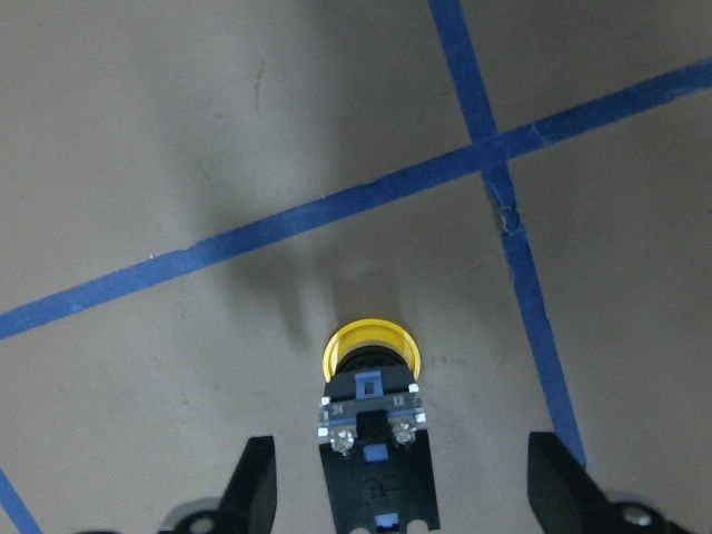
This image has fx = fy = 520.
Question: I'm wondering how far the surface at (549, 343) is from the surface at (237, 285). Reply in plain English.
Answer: In the real scene, the surface at (237, 285) and the surface at (549, 343) are separated by 128 millimetres, point to point.

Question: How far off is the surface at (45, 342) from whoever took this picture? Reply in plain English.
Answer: The surface at (45, 342) has a depth from the camera of 207 millimetres.

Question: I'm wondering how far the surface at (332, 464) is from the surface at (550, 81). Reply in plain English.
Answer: Going straight from the surface at (550, 81) to the surface at (332, 464) covers 148 millimetres.

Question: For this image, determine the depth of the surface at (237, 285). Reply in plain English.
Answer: The camera's distance to the surface at (237, 285) comes out to 202 millimetres.

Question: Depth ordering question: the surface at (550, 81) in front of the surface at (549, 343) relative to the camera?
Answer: yes

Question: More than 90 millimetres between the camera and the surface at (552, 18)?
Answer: yes

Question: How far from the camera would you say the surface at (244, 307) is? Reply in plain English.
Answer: The camera sees the surface at (244, 307) at a depth of 205 millimetres.

